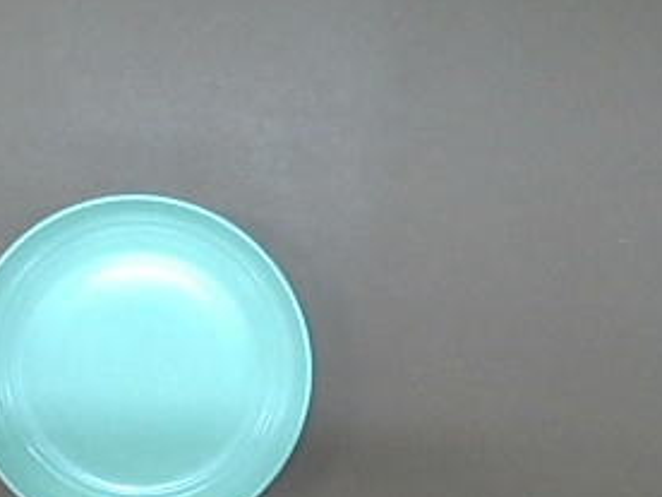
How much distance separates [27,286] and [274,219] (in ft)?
0.484

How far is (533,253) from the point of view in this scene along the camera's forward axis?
1.854ft

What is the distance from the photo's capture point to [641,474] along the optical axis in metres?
0.573

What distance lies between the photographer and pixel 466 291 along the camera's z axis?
0.559 meters

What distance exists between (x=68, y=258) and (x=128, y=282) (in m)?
0.037

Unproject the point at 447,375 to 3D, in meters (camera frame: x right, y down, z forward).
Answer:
(0.067, 0.075, 0.558)

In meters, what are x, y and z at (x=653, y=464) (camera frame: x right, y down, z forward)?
(0.189, 0.129, 0.574)

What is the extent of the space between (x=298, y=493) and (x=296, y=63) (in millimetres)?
250

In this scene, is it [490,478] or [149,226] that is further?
[490,478]

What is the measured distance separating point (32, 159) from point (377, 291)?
0.215 meters

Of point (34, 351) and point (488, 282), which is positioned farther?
point (488, 282)

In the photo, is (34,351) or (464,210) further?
(464,210)

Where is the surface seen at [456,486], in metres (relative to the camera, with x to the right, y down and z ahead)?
(0.074, 0.141, 0.558)

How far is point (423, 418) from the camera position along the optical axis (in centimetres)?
55.5

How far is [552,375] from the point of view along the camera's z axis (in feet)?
1.857

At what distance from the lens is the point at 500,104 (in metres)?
0.563

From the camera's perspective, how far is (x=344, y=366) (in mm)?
549

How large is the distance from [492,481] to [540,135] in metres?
0.203

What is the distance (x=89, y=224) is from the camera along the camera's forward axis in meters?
0.516

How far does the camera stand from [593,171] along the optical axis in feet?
1.871

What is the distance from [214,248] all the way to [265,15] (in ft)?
0.449
